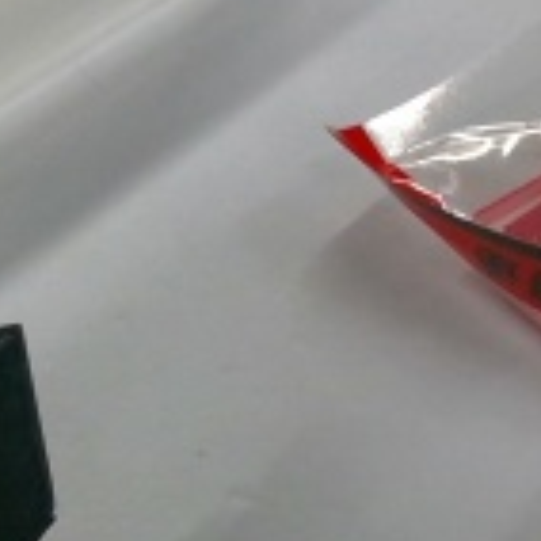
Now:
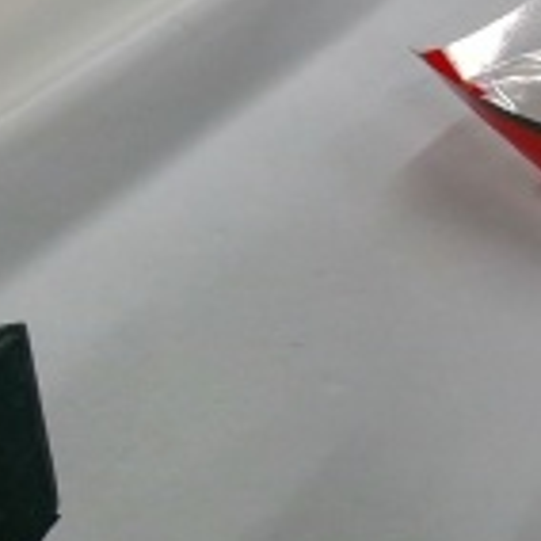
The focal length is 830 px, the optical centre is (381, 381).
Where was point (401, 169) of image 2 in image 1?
[321, 251]
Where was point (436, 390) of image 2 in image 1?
[353, 507]
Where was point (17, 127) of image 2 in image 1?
out of view
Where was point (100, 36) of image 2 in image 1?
out of view
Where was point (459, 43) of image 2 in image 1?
[378, 120]
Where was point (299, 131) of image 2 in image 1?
[211, 205]
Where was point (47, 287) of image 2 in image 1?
out of view
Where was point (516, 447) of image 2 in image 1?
out of view
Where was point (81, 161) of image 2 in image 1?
out of view
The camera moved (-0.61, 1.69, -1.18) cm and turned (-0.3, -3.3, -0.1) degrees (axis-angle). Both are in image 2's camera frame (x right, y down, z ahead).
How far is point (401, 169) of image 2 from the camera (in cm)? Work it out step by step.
In image 1: (321, 251)
Lens distortion: small
With the camera's turn undone = (321, 251) rotated by (0.3, 3.3, 0.1) degrees = (369, 247)
Parallax in y = 247 - 169 = 78 px
Pixels from centre = 247 - 381 = -134 px
Depth = (focal length * move down - pixels from centre * move ahead) / parallax = (830 * 1.69 - (-134) * (-1.18)) / 78 = (1402.7 - 158.12) / 78 = 1244.58 / 78 = 16.0 cm
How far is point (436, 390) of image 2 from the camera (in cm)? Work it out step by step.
In image 1: (353, 507)
Lens distortion: small
With the camera's turn undone = (353, 507) rotated by (0.3, 3.3, 0.1) degrees = (401, 503)
Parallax in y = 503 - 390 = 113 px
Pixels from centre = 503 - 381 = 122 px
Depth = (focal length * move down - pixels from centre * move ahead) / parallax = (830 * 1.69 - 122 * (-1.18)) / 113 = (1402.7 - (-143.96)) / 113 = 1546.66 / 113 = 13.7 cm
